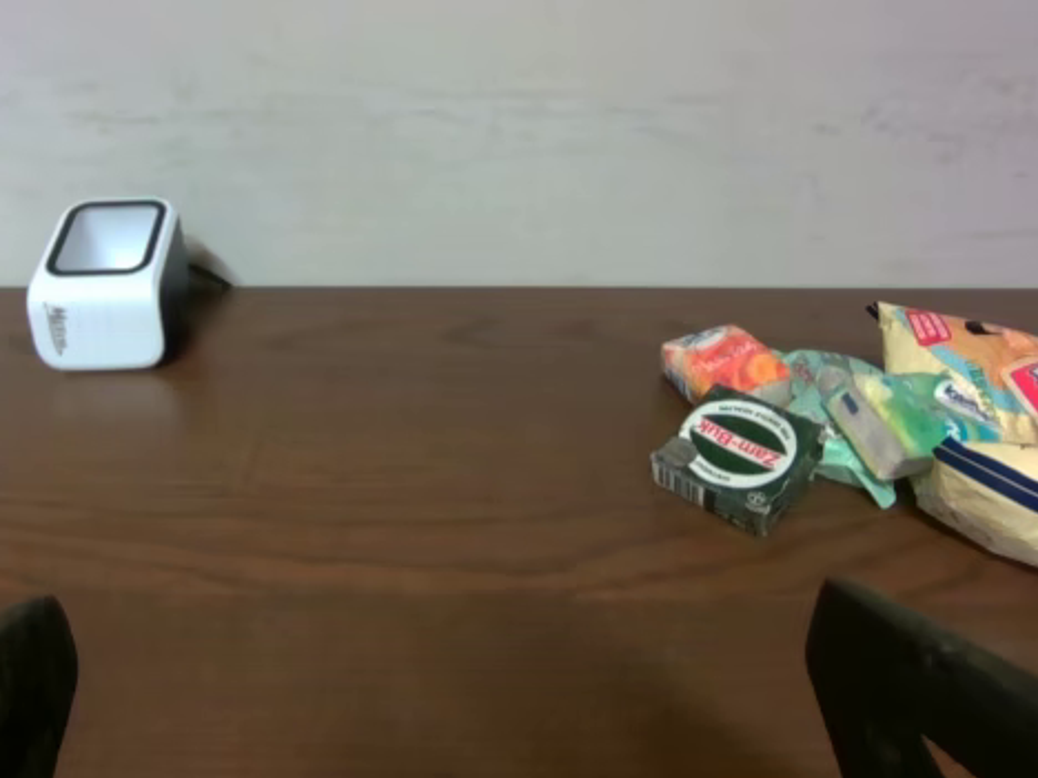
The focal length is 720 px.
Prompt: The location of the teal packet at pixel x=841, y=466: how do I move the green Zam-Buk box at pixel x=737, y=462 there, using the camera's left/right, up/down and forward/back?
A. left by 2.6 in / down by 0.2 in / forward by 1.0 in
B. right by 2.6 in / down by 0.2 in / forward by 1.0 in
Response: B

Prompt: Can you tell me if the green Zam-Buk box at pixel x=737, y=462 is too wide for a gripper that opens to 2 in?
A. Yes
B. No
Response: A

